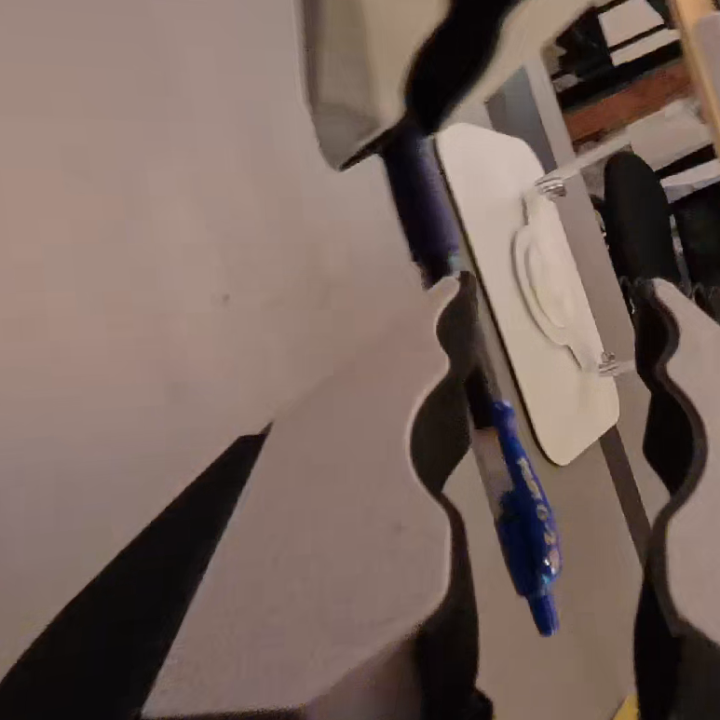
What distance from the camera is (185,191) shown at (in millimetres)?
285

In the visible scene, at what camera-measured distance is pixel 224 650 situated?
0.073 meters

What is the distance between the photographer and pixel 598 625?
0.430m

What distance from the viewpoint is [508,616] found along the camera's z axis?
359mm

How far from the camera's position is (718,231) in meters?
2.026

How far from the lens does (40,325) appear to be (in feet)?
0.753

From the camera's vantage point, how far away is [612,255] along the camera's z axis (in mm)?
1741

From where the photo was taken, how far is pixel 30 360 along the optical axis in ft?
0.736

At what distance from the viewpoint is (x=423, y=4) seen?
0.130 meters
